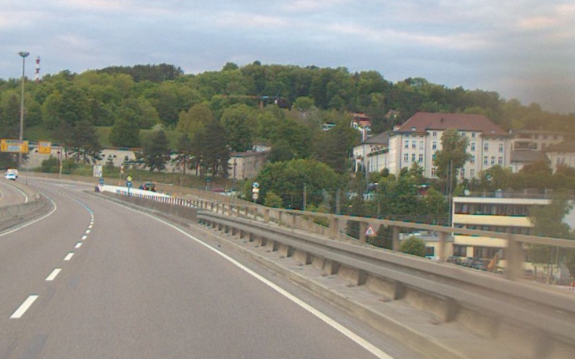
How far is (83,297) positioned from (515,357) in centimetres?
846

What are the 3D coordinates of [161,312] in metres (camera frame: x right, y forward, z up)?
(-1.64, 15.05, -1.64)

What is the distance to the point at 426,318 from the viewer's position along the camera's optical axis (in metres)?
13.2

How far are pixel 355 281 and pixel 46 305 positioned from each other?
5.19 m

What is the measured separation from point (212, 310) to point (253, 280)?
18.7 ft

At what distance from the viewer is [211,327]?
532 inches

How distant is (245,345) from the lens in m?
12.0

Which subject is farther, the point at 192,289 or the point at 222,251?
the point at 222,251

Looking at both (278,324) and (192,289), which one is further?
(192,289)

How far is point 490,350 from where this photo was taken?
35.0ft

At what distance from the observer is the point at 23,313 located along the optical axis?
14.6 meters

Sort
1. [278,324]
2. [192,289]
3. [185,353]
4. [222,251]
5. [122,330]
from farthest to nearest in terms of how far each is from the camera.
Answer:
[222,251]
[192,289]
[278,324]
[122,330]
[185,353]

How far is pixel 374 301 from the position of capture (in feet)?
49.6

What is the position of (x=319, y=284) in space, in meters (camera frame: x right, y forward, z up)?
(0.48, 18.26, -1.56)

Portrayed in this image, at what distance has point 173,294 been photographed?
17.8 meters

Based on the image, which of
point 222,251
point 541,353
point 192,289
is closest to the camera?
point 541,353

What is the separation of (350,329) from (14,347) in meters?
3.97

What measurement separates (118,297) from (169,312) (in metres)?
2.25

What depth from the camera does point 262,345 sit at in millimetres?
12013

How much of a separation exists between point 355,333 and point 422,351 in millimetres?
1517

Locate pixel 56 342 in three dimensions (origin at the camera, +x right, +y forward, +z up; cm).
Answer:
(-236, 1179, -159)

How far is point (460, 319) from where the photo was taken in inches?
504

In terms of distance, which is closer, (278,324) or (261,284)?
(278,324)
